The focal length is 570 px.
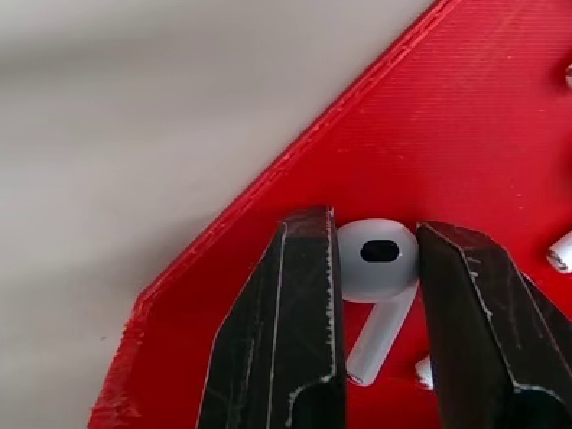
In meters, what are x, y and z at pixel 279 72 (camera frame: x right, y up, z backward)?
(-0.001, 0.024, -0.097)

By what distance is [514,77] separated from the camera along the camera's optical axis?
0.096 metres

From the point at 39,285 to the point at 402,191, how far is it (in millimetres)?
70

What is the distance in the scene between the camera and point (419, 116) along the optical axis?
0.098m

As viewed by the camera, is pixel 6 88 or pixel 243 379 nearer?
pixel 243 379

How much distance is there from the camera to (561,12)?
9.2 cm

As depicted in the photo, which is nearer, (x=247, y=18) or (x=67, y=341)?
(x=247, y=18)

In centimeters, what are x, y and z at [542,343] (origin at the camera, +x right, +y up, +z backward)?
(3.0, -1.5, -6.5)

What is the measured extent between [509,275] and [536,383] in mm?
20

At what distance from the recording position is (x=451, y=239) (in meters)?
0.089

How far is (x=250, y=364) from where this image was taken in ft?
0.210

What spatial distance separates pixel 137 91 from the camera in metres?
0.098

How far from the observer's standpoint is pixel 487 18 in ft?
0.303

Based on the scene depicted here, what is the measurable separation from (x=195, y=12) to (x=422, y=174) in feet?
0.158

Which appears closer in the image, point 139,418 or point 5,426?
point 139,418

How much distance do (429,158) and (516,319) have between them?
0.041 metres

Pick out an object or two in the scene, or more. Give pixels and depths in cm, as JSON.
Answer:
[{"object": "tray", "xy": [490, 98], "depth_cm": 9.7}]

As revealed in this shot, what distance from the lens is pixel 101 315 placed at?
0.375ft
